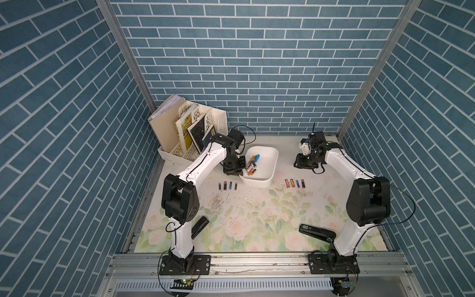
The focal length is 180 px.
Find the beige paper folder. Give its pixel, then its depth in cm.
(163, 120), 91.2 cm
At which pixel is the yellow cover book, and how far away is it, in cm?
(181, 124), 91.6 cm
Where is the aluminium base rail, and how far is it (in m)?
(121, 264), 0.762 m
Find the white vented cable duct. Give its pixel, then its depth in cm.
(121, 285), 71.1 cm
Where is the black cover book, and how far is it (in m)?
(196, 130), 0.995 m
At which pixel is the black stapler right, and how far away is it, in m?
(328, 235), 0.794 m
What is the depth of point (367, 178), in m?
0.519
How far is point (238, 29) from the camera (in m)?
0.788
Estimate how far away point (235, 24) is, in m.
0.774
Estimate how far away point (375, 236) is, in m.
0.834
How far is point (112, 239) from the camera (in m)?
0.764
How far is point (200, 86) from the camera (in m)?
0.993
